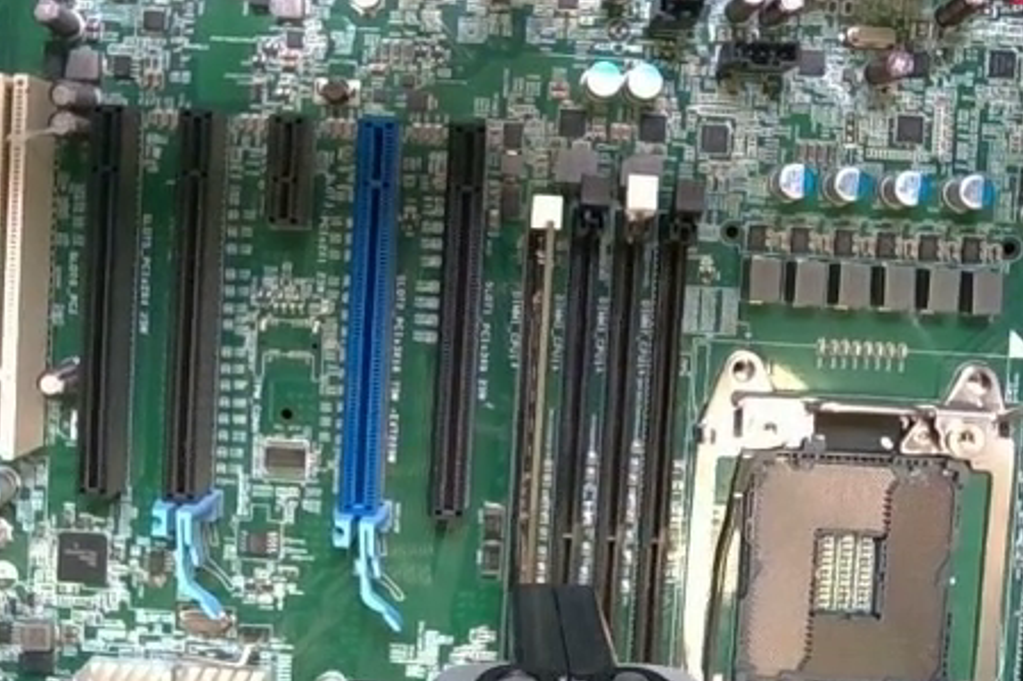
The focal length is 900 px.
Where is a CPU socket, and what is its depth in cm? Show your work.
Position in the image: (853, 568)
Opposite edges: (689, 537), (1008, 556)
Size in pixels = √((1008 − 689)² + (556 − 537)²) = 320 px
Actual size ≈ 7.8 cm
Depth = focal length × actual size / size in pixels = 900 × 7.8 / 320 = 21.9 cm
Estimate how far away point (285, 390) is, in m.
0.214
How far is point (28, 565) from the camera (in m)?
0.215
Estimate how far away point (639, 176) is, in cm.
19.5
